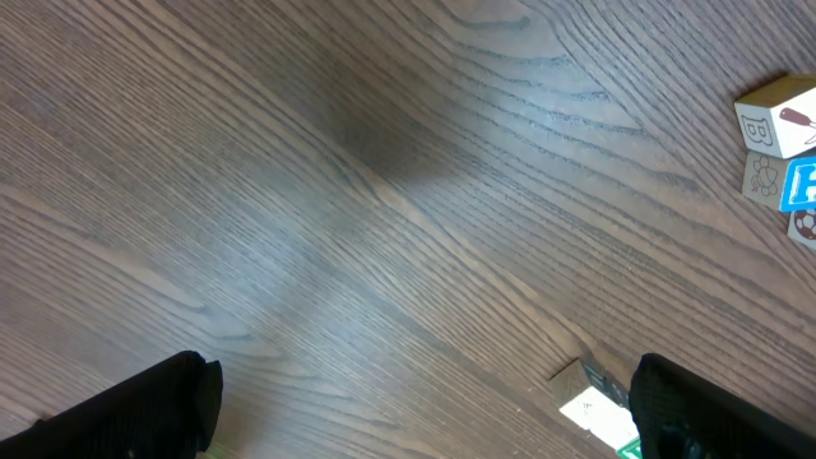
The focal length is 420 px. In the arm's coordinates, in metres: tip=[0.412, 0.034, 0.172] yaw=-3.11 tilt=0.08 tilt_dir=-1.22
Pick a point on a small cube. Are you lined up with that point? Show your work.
Small cube: pixel (778, 109)
Where the gripper would land: (415, 178)
Error right in the image ≈ 0.182 m
Error up in the image ≈ 0.049 m
Image right, in the arm's axes = (cos(yaw), sin(yaw)) = (cos(-3.11), sin(-3.11)) = (-1.000, -0.032)
Image up, in the arm's axes = (-sin(yaw), cos(yaw)) = (0.032, -1.000)
Move = error right × image right + error up × image up = 0.182 × (-1.000, -0.032) + 0.049 × (0.032, -1.000) = (-0.180, -0.055) m
New position = tip + move = (0.412, 0.034) + (-0.180, -0.055) = (0.232, -0.021) m
Length of the move = √((-0.180)² + (-0.055)²) = 0.188 m
Lined up (within 0.02 m)? 0.188 ≥ 0.02, so no
